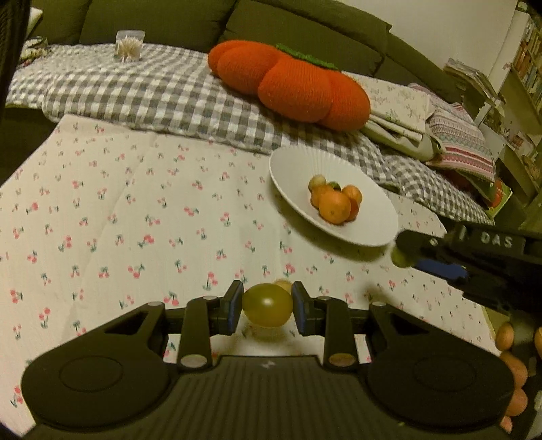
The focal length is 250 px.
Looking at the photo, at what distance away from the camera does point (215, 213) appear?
0.941 ft

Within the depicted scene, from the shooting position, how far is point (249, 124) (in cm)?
39.7

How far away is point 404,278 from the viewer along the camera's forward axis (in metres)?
0.325

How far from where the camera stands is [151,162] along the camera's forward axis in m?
0.314

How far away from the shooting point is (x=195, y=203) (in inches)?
11.46

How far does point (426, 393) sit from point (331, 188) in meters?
0.331

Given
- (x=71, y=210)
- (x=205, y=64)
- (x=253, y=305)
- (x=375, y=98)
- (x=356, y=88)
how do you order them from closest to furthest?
(x=253, y=305) → (x=71, y=210) → (x=356, y=88) → (x=205, y=64) → (x=375, y=98)

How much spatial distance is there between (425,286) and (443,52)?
1.396 metres

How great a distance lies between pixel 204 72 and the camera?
18.17 inches

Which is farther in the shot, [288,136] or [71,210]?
[288,136]

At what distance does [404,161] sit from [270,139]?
412 mm

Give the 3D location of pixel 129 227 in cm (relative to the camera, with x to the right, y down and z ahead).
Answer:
(-14.3, 0.0, 23.4)

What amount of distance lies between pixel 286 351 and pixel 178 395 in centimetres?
17.6

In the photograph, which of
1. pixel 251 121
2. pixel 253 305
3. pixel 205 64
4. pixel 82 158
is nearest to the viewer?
pixel 253 305

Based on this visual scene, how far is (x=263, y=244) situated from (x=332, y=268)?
0.291ft

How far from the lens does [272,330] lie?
21.4 cm

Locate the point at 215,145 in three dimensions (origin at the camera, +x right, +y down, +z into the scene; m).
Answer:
(-0.083, -0.131, 0.381)

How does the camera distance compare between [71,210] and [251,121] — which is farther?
[251,121]

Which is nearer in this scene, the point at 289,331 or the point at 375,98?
the point at 289,331

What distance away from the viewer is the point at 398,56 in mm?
767

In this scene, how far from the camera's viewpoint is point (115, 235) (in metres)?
0.221

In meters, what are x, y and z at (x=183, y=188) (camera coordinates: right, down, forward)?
(-0.104, -0.049, 0.300)

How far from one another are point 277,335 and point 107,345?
0.175 metres
